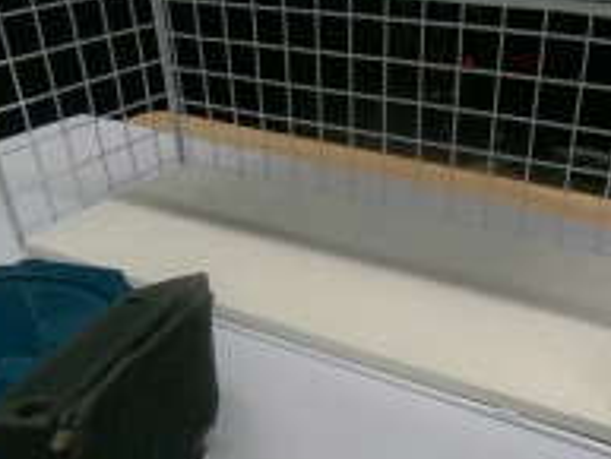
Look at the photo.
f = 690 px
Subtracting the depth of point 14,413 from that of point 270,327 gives 0.313 m.
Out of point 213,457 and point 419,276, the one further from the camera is point 419,276.
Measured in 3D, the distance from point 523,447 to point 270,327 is 0.152 m.
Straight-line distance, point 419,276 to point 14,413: 0.350 m.
